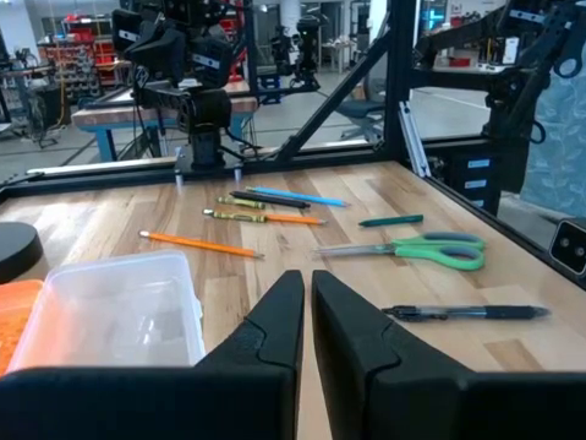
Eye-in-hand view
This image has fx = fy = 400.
Depth ordering question: the spot at pixel (231, 311) in front of the spot at pixel (180, 17) relative to the camera? Answer: yes
Depth ordering question: the spot at pixel (34, 23) in front of the spot at pixel (286, 147) relative to the camera? Answer: no
Depth ordering question: the spot at pixel (28, 75) in front of the spot at pixel (168, 44) relative to the camera? Answer: no
What depth would a depth sensor at the camera report for the spot at pixel (383, 33) (m)? Answer: Maybe 0.711 m.
Could you tell me how far apart the spot at pixel (34, 23) and the spot at pixel (28, 75) really are (m)? Answer: approx 0.516 m
Using depth, how far is the spot at pixel (168, 44) from the spot at pixel (231, 311) (m)? Answer: Just about 0.376 m.
How far from the spot at pixel (180, 17) is the spot at pixel (383, 33) (m)? Answer: Roughly 0.360 m.
